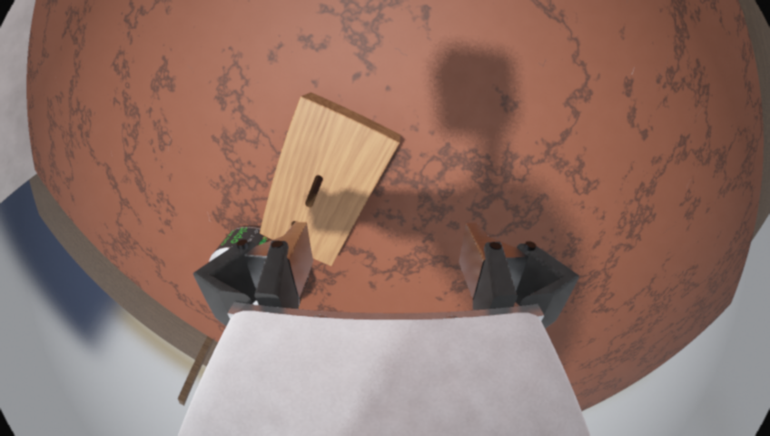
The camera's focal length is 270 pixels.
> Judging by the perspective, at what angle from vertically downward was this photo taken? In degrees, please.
34
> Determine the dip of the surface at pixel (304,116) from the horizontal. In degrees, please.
0
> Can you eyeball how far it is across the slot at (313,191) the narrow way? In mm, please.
5
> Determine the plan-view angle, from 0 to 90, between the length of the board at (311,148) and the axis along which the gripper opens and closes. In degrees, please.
63
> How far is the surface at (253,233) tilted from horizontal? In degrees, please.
90
